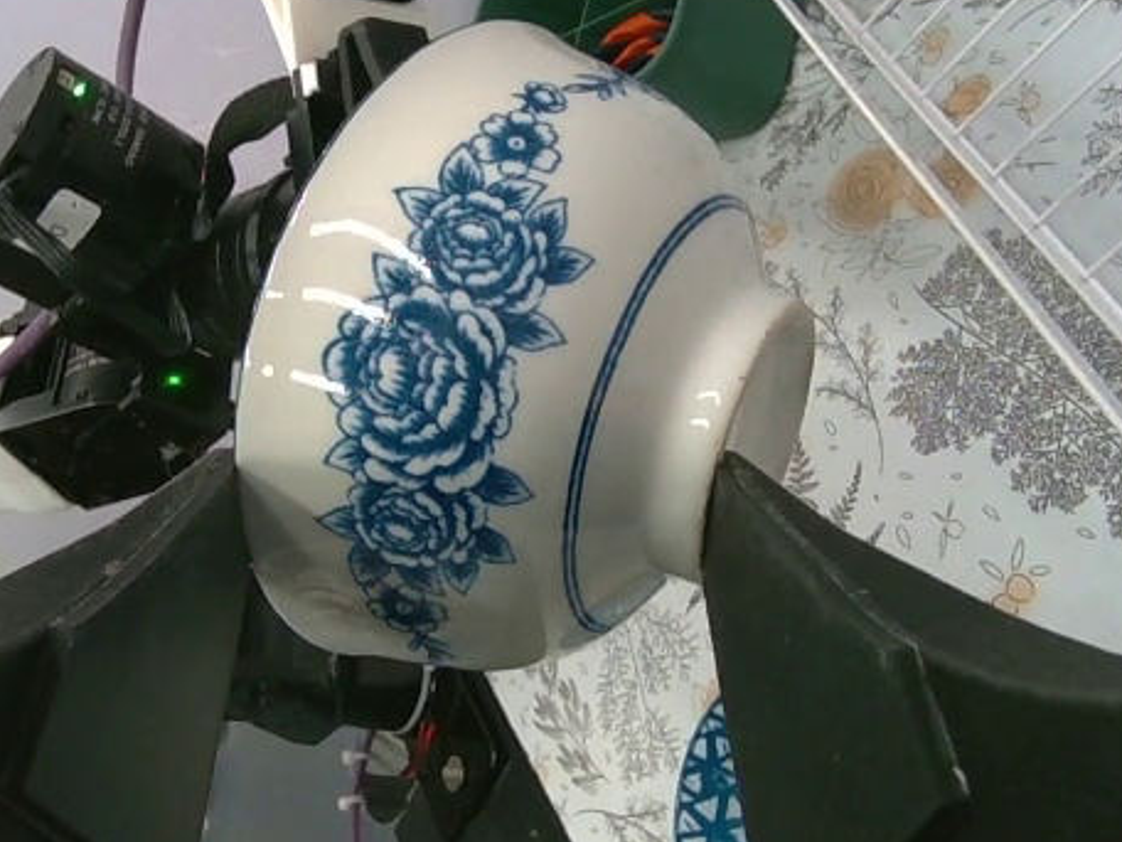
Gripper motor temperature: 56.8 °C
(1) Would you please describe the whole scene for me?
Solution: A dark gripper is holding a white bowl with a blue floral pattern, tilted on its side, above a surface with a botanical print. Black robotic equipment is on the left, and a green container with orange items inside is at the top. A wire rack is at the upper right, and part of a blue-and-white patterned dish shows at the bottom.
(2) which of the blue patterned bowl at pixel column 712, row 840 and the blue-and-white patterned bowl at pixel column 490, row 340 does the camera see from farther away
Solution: the blue patterned bowl
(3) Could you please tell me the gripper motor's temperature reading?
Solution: 56.8 °C
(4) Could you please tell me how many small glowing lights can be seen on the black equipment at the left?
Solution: Two small lights.
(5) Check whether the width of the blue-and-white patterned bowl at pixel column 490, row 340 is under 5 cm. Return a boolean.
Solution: false
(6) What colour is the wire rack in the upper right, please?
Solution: The wire rack is white.
